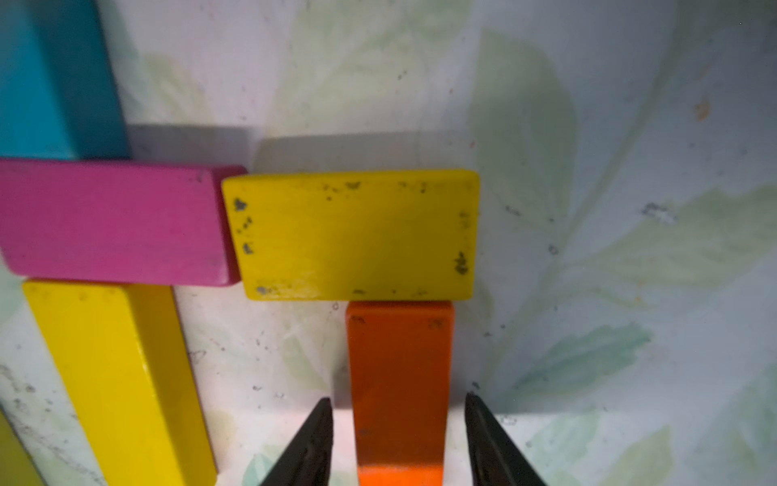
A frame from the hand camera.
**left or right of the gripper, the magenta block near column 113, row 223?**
left

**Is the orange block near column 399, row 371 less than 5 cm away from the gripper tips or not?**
yes

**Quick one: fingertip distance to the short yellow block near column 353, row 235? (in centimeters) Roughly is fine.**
6 cm

